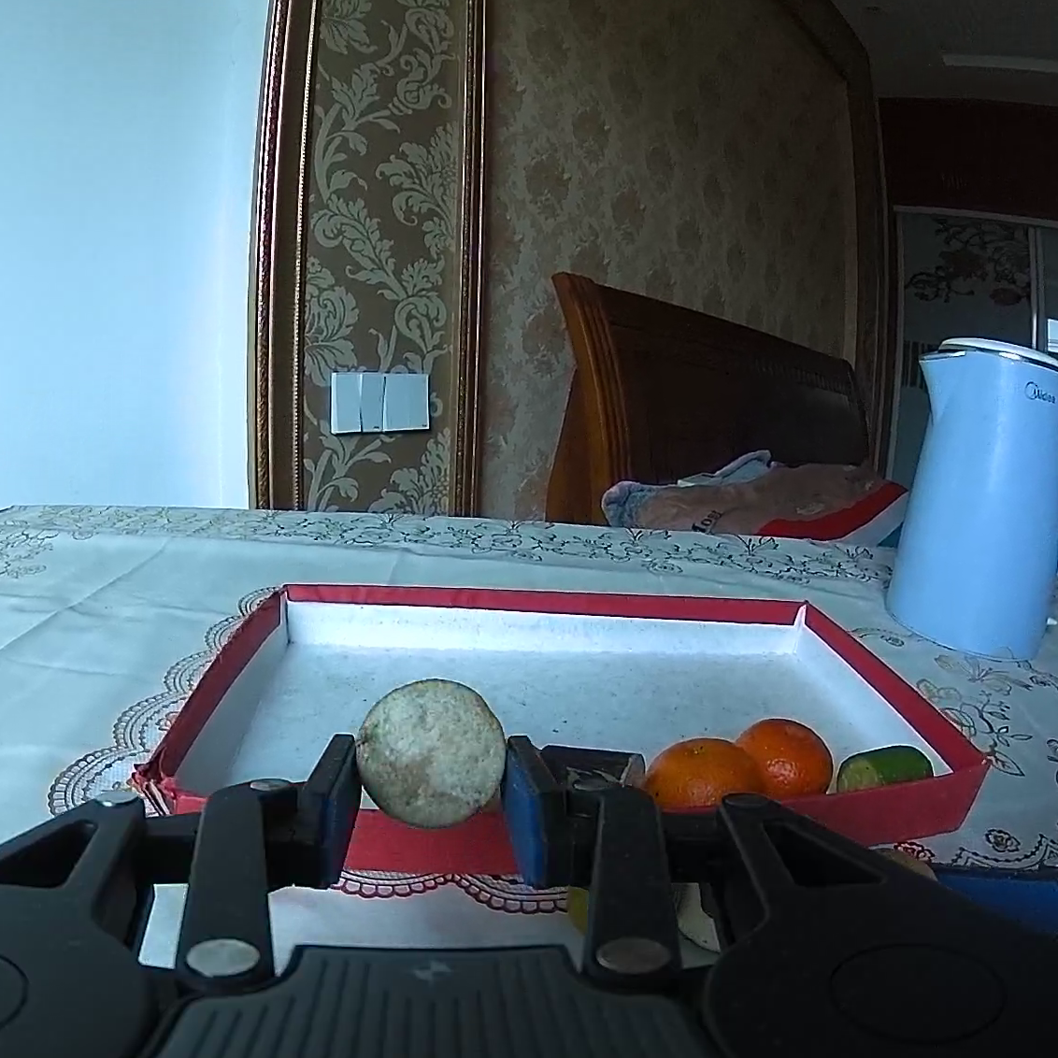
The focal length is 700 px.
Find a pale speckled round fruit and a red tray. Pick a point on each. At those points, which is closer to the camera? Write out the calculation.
Pale speckled round fruit: at (431, 764), depth ≈ 13.7 cm
Red tray: at (906, 808), depth ≈ 21.3 cm
Depths: 13.7 < 21.3
Answer: pale speckled round fruit
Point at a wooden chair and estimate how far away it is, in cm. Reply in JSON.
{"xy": [700, 411], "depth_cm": 149.5}
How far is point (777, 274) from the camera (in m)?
1.864
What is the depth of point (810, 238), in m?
1.997
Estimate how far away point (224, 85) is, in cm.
77.7
